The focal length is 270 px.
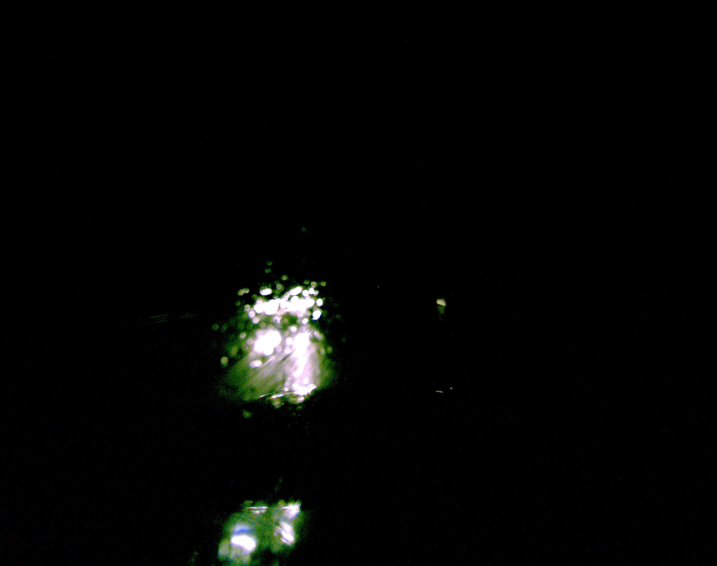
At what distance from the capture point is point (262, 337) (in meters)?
8.14

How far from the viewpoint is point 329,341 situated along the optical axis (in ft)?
23.8

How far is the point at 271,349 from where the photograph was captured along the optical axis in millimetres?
6527

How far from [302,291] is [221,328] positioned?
3741mm

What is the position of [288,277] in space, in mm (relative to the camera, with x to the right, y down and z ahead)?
(-3550, -174, 12682)

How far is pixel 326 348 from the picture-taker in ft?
21.0

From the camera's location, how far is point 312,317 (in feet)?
41.6

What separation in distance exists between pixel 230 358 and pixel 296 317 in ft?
22.1

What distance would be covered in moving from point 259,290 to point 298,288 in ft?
140

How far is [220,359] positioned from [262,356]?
32.3 inches

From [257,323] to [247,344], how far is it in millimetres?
4097

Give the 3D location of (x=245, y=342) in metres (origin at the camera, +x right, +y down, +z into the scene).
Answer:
(-3.25, 1.65, 7.40)

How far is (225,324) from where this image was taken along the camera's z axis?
10.5 metres

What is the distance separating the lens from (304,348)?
650cm

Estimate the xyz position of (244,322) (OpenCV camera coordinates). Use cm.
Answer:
(-516, 174, 1166)

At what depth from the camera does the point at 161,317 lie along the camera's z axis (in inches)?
320

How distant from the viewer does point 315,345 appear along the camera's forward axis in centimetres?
685
